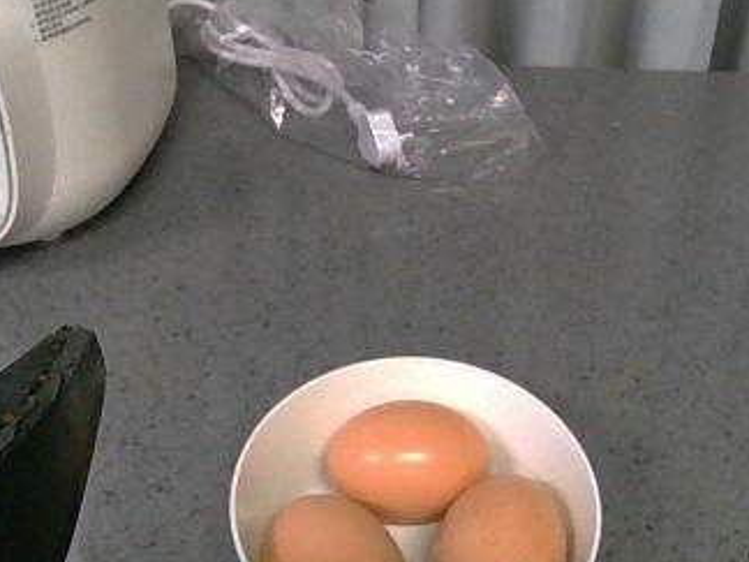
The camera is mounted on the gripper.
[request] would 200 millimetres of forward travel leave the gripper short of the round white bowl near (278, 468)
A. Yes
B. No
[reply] B. No
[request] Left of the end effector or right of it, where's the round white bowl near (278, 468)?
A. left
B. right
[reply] A. left
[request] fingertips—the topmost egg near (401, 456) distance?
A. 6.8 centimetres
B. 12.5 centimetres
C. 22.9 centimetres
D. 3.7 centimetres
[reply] C. 22.9 centimetres
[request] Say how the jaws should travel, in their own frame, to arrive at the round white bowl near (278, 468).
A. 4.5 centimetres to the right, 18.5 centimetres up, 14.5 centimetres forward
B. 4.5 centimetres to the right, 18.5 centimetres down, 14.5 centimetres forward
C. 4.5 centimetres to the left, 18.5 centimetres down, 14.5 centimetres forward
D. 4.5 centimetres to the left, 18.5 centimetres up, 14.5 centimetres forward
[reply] C. 4.5 centimetres to the left, 18.5 centimetres down, 14.5 centimetres forward
